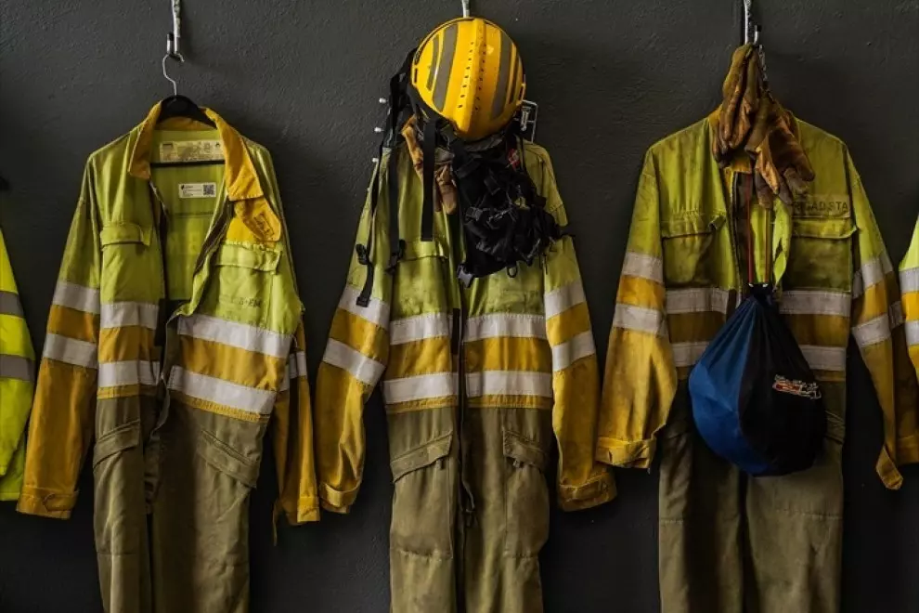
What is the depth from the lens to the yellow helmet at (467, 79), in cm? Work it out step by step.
Edge pixels: (428, 33), (513, 118)
Real span across the line of sight ≈ 30.4 cm
Span in the image = sqrt((513 - 428)^2 + (118 - 33)^2) = 120 px
Focal length ≈ 850 px
Depth = focal length * real span / span in the image = 850 * 30.4 / 120 = 215.3 cm
